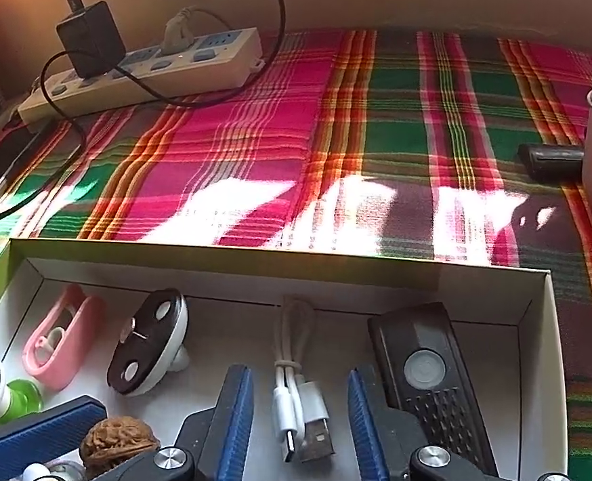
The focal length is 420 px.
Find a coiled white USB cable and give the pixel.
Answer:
[303, 408]

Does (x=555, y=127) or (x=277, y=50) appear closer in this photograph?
(x=555, y=127)

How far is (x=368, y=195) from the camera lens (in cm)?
20.4

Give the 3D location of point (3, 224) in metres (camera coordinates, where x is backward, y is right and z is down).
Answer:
(-0.257, -0.219, -0.016)

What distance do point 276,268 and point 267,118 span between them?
0.157 meters

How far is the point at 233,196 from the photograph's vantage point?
0.220 m

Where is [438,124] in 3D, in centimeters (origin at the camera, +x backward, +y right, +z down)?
(-24.3, 8.8, -7.3)

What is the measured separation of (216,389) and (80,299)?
8.2 cm

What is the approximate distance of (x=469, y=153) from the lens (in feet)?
0.722

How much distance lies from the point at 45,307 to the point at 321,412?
0.156 metres

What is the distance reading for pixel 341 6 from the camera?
1.166 ft

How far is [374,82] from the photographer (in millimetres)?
287

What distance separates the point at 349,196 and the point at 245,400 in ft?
0.417

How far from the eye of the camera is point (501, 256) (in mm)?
169

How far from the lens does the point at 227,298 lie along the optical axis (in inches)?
6.72

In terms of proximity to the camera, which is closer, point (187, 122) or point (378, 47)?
point (187, 122)

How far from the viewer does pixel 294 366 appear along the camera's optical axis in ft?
0.468

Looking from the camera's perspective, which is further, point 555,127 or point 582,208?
point 555,127
